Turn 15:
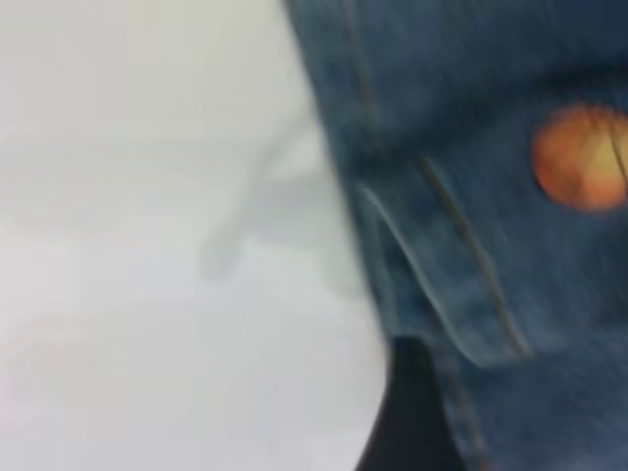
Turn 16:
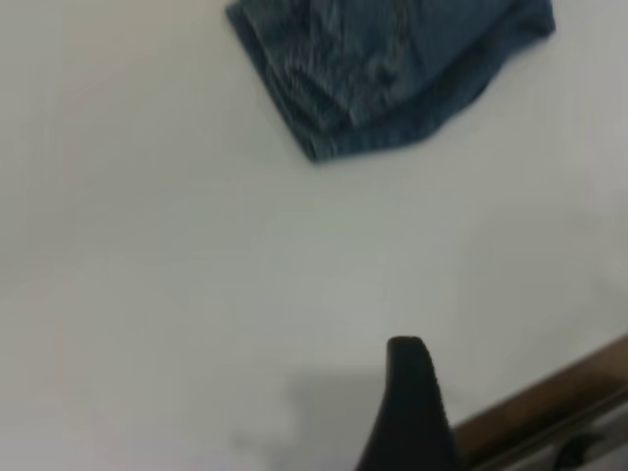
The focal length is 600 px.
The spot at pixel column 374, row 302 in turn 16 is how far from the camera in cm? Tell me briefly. Estimated at 55.5 cm.
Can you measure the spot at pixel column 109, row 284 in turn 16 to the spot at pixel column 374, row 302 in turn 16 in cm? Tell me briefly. Somewhere around 23.9 cm.
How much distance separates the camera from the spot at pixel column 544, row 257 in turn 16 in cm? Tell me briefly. Looks like 55.8 cm.
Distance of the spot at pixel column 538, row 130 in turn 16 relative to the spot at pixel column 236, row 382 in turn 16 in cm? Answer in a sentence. My estimate is 36.3 cm.
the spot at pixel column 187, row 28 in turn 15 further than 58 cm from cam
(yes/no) no
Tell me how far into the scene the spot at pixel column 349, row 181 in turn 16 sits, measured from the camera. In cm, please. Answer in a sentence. The spot at pixel column 349, row 181 in turn 16 sits about 56.6 cm away.
